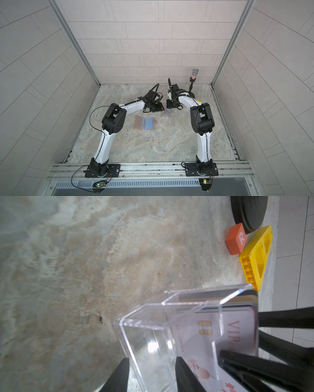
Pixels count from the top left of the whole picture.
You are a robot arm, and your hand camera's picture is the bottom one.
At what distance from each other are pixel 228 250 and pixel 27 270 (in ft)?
0.815

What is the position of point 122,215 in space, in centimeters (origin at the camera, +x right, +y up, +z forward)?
(-2.5, 6.5, 9.0)

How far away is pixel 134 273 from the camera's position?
0.099 metres

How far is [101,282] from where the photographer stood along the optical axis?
3.34 inches

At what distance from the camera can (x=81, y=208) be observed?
0.245 ft

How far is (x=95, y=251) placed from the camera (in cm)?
8.1

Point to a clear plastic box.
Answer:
[144,314]

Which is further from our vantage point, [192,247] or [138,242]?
[192,247]

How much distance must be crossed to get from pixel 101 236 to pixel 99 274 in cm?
2.6

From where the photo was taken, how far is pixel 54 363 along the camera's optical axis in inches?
2.86

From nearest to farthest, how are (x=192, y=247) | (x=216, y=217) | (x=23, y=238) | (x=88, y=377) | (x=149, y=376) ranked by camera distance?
(x=23, y=238) < (x=88, y=377) < (x=149, y=376) < (x=192, y=247) < (x=216, y=217)

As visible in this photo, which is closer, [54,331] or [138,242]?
[54,331]

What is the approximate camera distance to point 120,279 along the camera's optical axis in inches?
3.63

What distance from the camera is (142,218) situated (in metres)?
0.099

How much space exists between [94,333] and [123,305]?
1.17 inches

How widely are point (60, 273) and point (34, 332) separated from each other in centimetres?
3.7

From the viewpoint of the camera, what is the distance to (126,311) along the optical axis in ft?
0.317

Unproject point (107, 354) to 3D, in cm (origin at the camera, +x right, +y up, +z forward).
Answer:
(-3.6, -4.2, 9.0)
